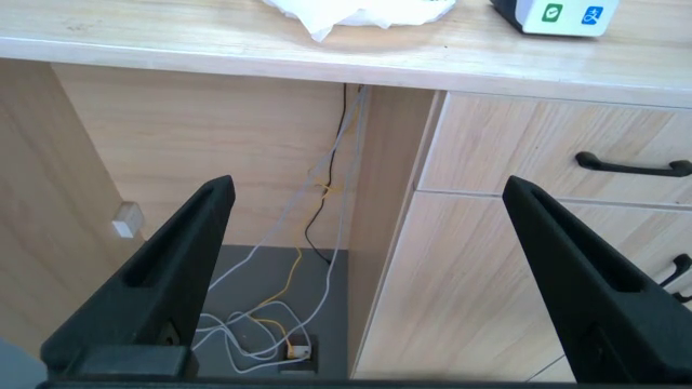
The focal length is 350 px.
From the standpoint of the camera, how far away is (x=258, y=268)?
1223mm

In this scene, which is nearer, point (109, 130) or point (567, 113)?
point (567, 113)

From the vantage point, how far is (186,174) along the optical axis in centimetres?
105.5

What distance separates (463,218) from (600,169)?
16.4 cm

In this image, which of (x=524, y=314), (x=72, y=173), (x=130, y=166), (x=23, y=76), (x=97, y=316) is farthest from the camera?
(x=130, y=166)

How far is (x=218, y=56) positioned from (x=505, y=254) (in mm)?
470

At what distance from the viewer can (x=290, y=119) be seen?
902 millimetres

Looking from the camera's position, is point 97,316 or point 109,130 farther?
point 109,130

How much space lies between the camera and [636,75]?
339 mm

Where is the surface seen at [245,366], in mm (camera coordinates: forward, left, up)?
(1039, 282, -479)

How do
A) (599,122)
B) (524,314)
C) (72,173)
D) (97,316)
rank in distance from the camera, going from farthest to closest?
(72,173) > (524,314) > (599,122) > (97,316)

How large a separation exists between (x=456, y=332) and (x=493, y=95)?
53.3 centimetres

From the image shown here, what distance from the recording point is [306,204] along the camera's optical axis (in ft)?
3.71

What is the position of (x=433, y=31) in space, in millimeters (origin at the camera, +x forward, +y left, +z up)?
(372, -93, 177)

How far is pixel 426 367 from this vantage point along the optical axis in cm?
86.2

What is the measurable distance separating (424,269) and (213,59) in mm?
417

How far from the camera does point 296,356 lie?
1060 mm

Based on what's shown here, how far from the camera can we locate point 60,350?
65 millimetres

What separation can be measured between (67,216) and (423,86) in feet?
3.16

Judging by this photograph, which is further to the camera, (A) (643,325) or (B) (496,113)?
(B) (496,113)

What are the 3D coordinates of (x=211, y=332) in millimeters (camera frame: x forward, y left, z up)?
(1087, 399, -396)

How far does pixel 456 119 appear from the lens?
36.1 cm

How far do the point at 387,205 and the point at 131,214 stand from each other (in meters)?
0.90
